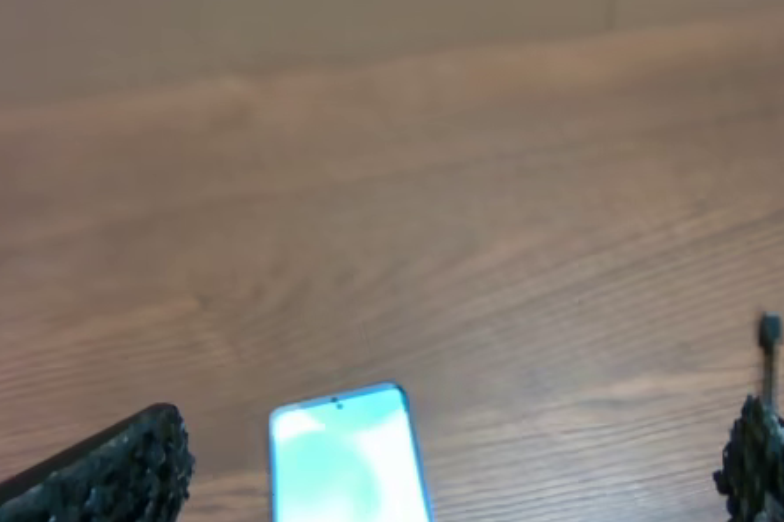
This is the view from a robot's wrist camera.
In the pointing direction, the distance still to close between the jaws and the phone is 13 cm.
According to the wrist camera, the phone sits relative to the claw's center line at 17 cm down.
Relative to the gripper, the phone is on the left.
